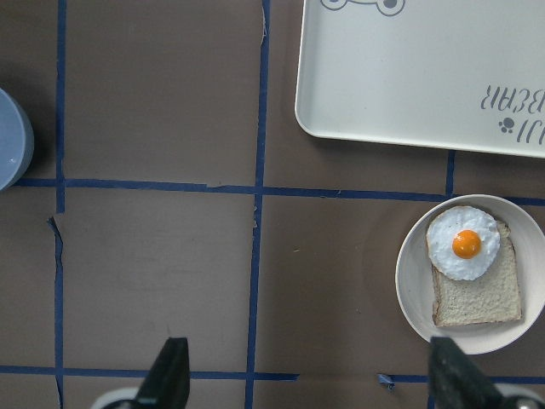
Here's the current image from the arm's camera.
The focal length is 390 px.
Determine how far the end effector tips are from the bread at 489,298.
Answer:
It's 42.6 centimeters.
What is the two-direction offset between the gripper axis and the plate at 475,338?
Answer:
You'd move 24.3 centimeters right and 14.8 centimeters down.
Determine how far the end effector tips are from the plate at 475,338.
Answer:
It's 43.4 centimeters.
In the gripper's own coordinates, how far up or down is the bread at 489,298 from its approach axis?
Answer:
Move the gripper 9.4 centimeters down.
